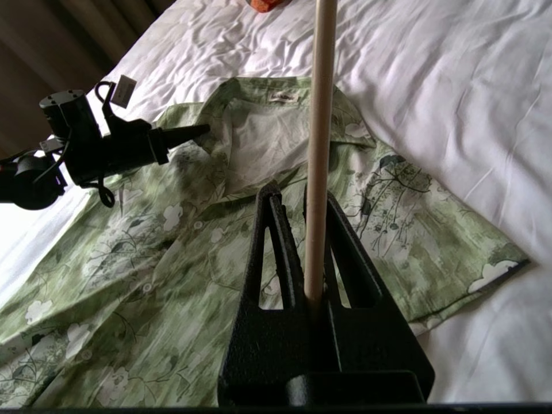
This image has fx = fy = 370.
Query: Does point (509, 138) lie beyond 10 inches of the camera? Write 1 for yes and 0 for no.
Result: 1
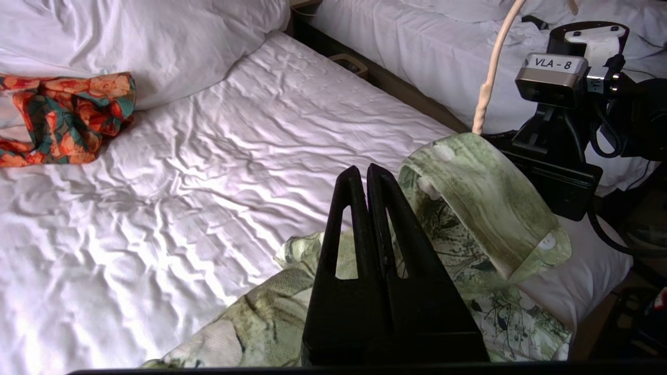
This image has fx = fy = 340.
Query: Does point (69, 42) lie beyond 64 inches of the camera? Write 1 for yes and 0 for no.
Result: 0
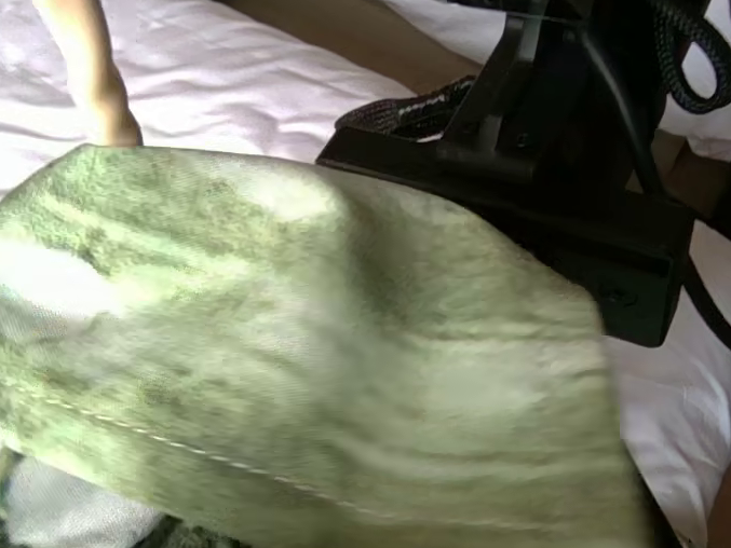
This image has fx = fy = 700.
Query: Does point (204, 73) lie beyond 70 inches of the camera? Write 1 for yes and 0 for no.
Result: 0
